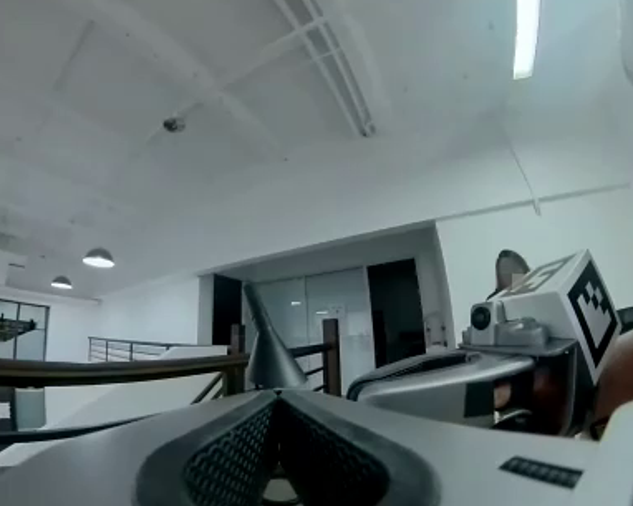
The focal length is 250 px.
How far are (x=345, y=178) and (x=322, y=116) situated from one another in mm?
883

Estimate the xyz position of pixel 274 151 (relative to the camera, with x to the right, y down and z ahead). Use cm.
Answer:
(-60.8, -153.0, 360.6)

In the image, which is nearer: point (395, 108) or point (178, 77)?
point (178, 77)

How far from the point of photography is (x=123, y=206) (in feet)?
13.747

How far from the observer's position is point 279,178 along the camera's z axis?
148.28 inches

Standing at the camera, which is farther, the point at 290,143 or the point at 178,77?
the point at 290,143

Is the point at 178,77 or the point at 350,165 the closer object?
the point at 178,77

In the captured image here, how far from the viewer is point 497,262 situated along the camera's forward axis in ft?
5.509

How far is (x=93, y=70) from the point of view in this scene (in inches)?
70.80

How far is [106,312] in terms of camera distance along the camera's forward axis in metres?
5.553

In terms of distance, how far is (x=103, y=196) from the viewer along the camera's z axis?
375.5cm

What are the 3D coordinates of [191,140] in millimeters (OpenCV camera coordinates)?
(-1761, -1668, 3197)

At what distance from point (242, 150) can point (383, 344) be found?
4257 mm

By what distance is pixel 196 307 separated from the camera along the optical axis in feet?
13.995

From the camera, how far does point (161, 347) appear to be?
4395 millimetres

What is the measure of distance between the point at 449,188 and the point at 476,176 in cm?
34.6

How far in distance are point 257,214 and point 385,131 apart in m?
2.192

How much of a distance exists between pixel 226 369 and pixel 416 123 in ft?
11.636

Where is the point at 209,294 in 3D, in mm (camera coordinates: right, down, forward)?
(-2112, 817, 4624)

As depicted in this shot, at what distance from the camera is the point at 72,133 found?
94.84 inches

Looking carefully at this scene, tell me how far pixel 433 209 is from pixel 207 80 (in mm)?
2956
